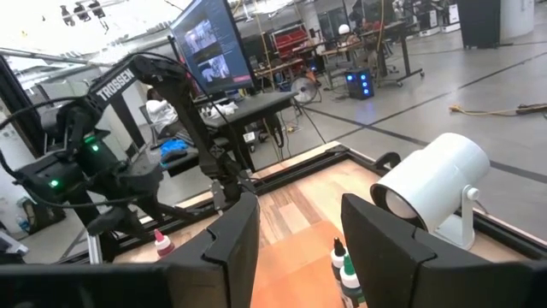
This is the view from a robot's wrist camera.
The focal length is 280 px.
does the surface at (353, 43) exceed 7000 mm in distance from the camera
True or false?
false
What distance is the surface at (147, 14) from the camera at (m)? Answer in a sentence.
The surface at (147, 14) has a depth from the camera of 4.285 m.
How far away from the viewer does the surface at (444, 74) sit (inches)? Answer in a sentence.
The surface at (444, 74) has a depth from the camera of 182.0 in.
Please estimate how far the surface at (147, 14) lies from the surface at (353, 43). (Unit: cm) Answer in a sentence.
The estimated distance from the surface at (353, 43) to the surface at (147, 14) is 343.8 cm.
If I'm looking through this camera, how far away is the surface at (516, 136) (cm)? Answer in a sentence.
Looking through the camera, the surface at (516, 136) is about 236.4 cm away.
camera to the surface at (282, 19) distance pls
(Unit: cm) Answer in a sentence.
Looking through the camera, the surface at (282, 19) is about 473.3 cm away.
